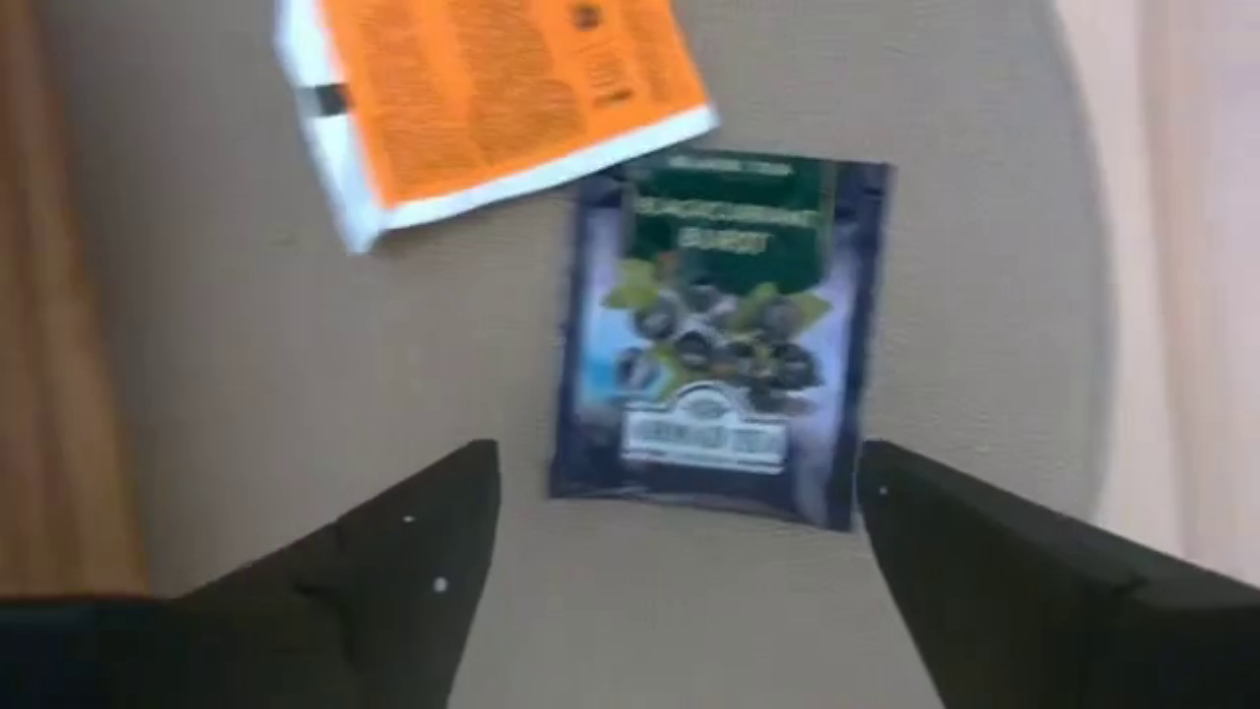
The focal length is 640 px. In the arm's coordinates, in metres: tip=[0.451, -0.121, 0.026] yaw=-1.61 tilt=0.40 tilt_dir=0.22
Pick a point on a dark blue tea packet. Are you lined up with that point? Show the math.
Dark blue tea packet: pixel (719, 343)
Going straight down, the gripper lands at: (687, 450)
Error right in the image: about 0.006 m
Error up in the image: about 0.021 m
Image right, in the arm's axes = (cos(yaw), sin(yaw)) = (cos(-1.61), sin(-1.61)) = (-0.039, -0.999)
Image up, in the arm's axes = (-sin(yaw), cos(yaw)) = (0.999, -0.039)
Move = error right * image right + error up * image up = 0.006 * (-0.039, -0.999) + 0.021 * (0.999, -0.039) = (0.021, -0.007) m
Target = tip + move = (0.451, -0.121) + (0.021, -0.007) = (0.472, -0.128) m
Length of the move = sqrt(0.021^2 + (-0.007)^2) = 0.022 m
Lined up (within 0.02 m)? 0.022 >= 0.02, so no
